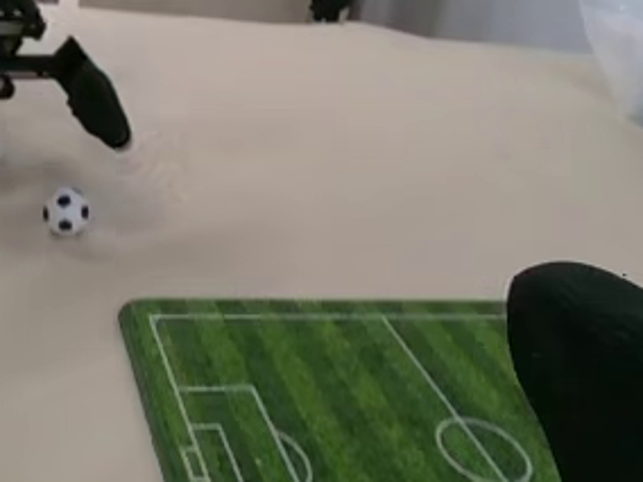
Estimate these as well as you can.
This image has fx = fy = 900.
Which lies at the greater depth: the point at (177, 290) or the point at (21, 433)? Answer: The point at (177, 290).
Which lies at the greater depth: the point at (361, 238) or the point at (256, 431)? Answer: The point at (361, 238).
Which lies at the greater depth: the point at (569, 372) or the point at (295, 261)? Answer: The point at (295, 261).
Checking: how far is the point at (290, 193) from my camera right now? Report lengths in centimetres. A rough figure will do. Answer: 51cm.
